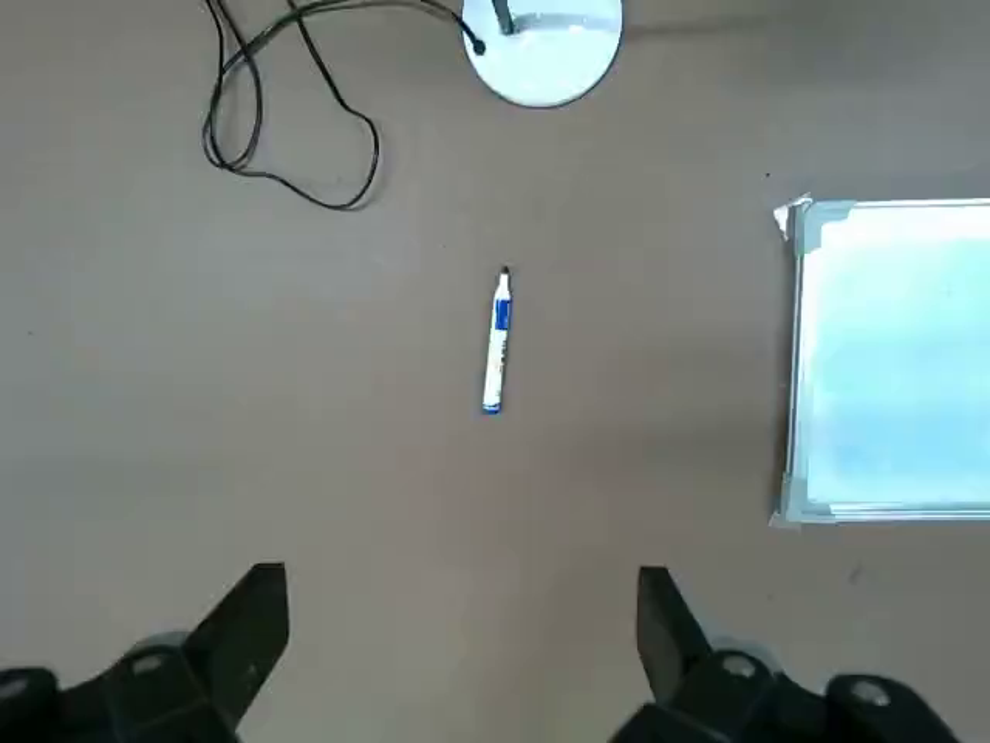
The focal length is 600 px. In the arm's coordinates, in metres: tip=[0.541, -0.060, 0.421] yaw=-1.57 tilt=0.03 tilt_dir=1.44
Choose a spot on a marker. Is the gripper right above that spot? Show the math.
Marker: pixel (495, 342)
Where the gripper would land: (508, 379)
Offset right in the image ~ -0.012 m
Offset up in the image ~ 0.035 m
Image right, in the arm's axes = (cos(yaw), sin(yaw)) = (cos(-1.57), sin(-1.57)) = (0.001, -1.000)
Image up, in the arm's axes = (-sin(yaw), cos(yaw)) = (1.000, 0.001)
Move = offset right * image right + offset up * image up = -0.012 * (0.001, -1.000) + 0.035 * (1.000, 0.001) = (0.035, 0.012) m
New position = tip + move = (0.541, -0.060) + (0.035, 0.012) = (0.576, -0.048) m
Distance to move = sqrt(0.035**2 + 0.012**2) = 0.037 m
Lined up (within 0.02 m)? 0.037 >= 0.02, so no
